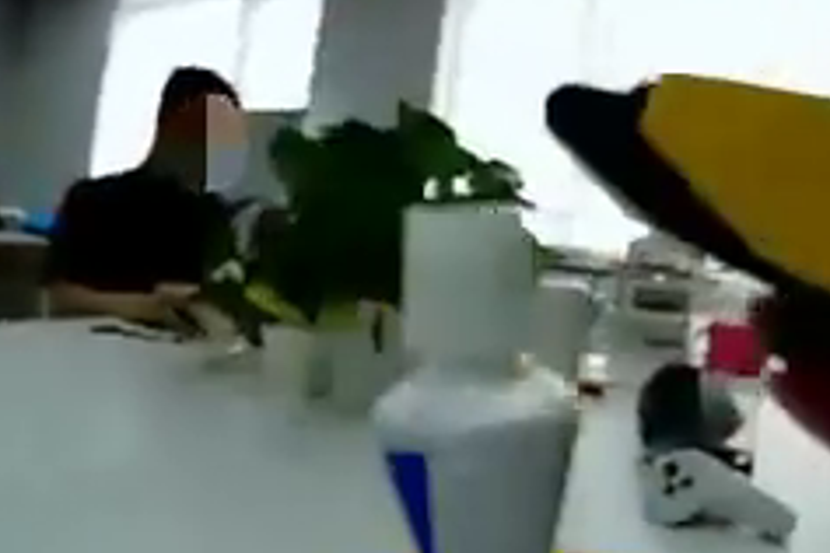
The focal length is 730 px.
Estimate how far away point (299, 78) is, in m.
3.127
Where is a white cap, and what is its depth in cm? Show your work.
Location: (467, 257)
Endpoints: (471, 204), (471, 365)
Span in the image = 365 - 204 = 161 px
Real span ≈ 1.9 cm
Depth = focal length × real span / span in the image = 730 × 1.9 / 161 = 8.6 cm
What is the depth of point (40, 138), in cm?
404.9
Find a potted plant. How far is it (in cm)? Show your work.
Location: (313, 278)
Endpoints: (276, 338), (435, 120)
Span in the image = √((435 - 276)² + (338 - 120)²) = 270 px
Real span ≈ 31.7 cm
Depth = focal length × real span / span in the image = 730 × 31.7 / 270 = 85.7 cm
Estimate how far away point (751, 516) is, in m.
0.534
